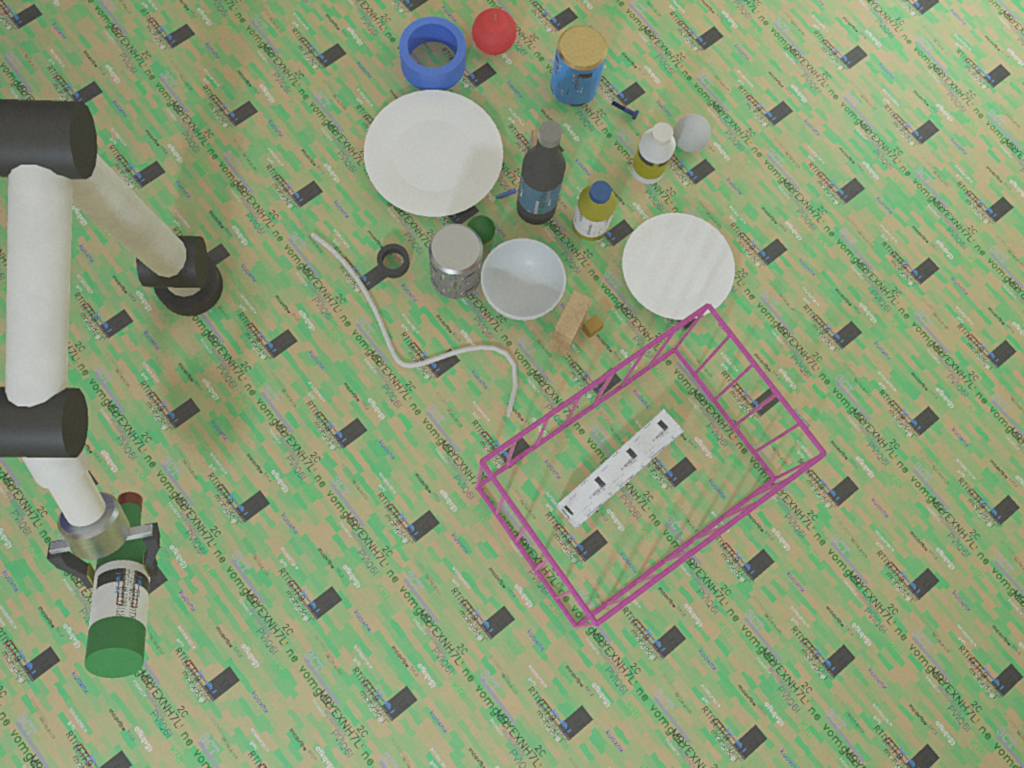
- What's the camera depth reading for the can at column 578, row 65?
1. 2.60 metres
2. 0.81 metres
3. 1.45 metres
- 3
- Depth to the bottle at column 541, row 176, please.
1. 2.64 metres
2. 1.36 metres
- 2
- Depth estimate for point column 42, row 511, please.
1. 3.46 metres
2. 5.52 metres
3. 1.36 metres
4. 2.17 metres
- 3
- In this picture, how far from the camera is the plate at column 678, row 265?
1. 0.16 metres
2. 0.71 metres
3. 1.50 metres
4. 0.33 metres
- 3
